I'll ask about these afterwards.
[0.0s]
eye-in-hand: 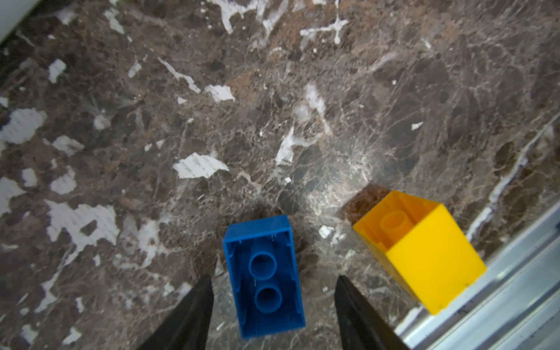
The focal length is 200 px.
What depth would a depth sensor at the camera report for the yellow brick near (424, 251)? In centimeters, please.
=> 8.5 cm.
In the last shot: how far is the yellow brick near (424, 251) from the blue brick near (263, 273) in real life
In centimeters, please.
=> 7.2 cm.
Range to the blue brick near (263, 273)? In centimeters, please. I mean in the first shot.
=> 9.4 cm.
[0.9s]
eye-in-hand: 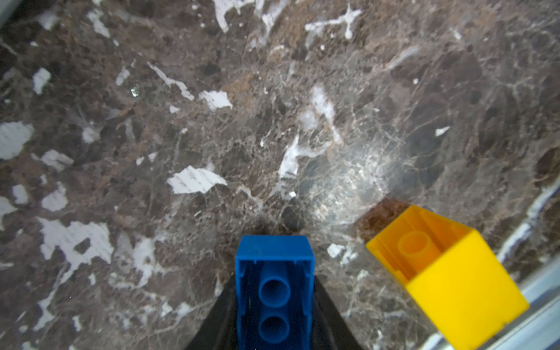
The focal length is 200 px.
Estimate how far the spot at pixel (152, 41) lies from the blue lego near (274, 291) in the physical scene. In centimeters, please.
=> 11.9 cm.
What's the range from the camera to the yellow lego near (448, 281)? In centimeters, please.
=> 7.2 cm.
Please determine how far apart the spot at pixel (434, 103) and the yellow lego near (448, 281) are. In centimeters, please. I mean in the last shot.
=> 7.4 cm.
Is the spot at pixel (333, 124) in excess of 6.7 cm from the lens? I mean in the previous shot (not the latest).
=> Yes.
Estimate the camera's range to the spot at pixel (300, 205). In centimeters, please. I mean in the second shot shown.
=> 10.0 cm.
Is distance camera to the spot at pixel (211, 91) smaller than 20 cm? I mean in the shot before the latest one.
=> Yes.
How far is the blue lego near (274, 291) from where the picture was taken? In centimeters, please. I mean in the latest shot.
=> 8.8 cm.
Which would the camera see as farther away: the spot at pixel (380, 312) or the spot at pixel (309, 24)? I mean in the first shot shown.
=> The spot at pixel (380, 312).
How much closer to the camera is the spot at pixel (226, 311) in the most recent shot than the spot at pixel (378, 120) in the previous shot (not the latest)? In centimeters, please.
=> 3.8 cm.
